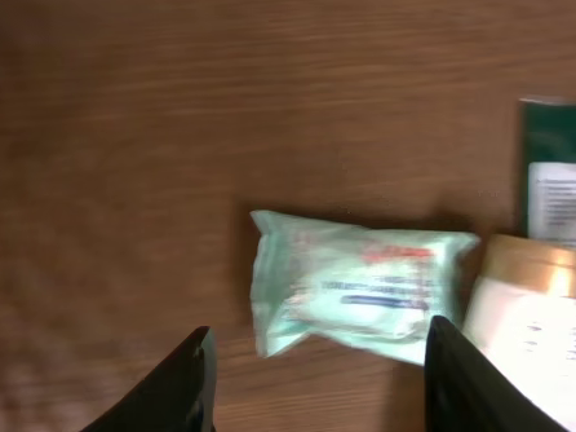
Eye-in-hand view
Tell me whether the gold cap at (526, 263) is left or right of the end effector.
The side of the gripper that the gold cap at (526, 263) is on is the right.
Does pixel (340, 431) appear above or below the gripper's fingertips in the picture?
In the picture, pixel (340, 431) is below the gripper's fingertips.
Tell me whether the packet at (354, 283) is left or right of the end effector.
The side of the gripper that the packet at (354, 283) is on is the right.
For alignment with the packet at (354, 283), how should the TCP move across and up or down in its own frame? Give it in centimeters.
In the end effector's frame, pointing the fingers straight at the packet at (354, 283) calls for a shift of 2.4cm right and 6.9cm down.
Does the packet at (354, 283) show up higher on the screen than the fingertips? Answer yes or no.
Yes.
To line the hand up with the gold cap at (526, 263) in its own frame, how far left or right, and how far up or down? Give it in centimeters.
Aligning the claw with the gold cap at (526, 263) in the end effector's frame takes 11.4cm right and 5.5cm down.
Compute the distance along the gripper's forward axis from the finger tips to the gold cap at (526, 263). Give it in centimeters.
Along the tool axis, the gold cap at (526, 263) sits beyond the tool tip by 11.3cm.
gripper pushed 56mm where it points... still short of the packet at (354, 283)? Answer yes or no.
yes
